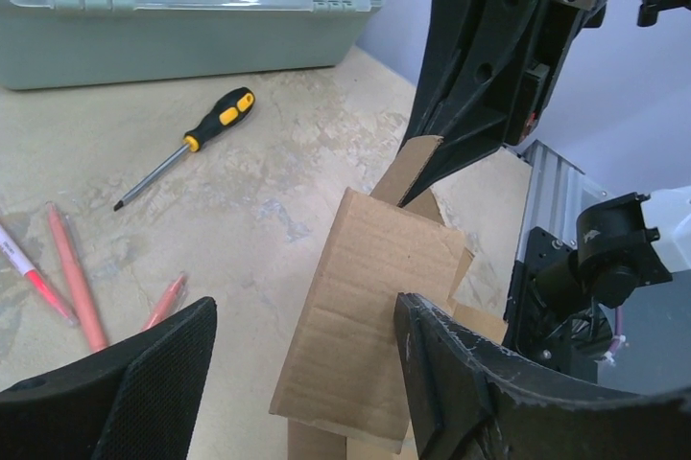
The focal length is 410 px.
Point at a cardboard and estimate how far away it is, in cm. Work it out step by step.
Position in the image: (393, 253)
Opposite edges: (331, 431), (411, 212)
Span in pixels = √((411 - 331)² + (431 - 212)²) = 233 px
Real span ≈ 8.2 cm
Depth = focal length × real span / span in pixels = 410 × 8.2 / 233 = 14.4 cm
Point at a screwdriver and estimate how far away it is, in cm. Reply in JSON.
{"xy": [235, 104], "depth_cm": 43.7}
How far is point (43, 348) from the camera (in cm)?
28.8
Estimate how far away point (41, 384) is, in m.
0.075
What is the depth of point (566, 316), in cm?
45.6
